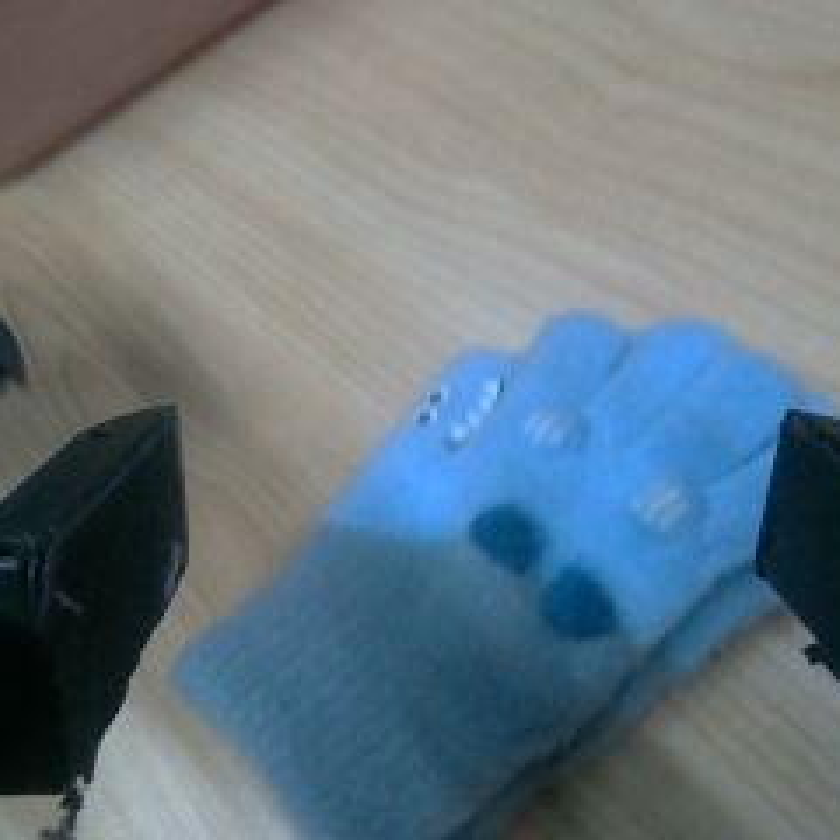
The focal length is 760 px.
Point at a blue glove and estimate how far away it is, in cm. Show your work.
Pixel: (533, 593)
Endpoints: (268, 780), (763, 357)
Apparent span = √((763 - 268)² + (780 - 357)²) = 651 px
Physical span ≈ 13.2 cm
Depth = focal length × physical span / apparent span = 760 × 13.2 / 651 = 15.4 cm
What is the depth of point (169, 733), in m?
0.170
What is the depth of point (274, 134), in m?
0.275
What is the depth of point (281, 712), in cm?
13.3
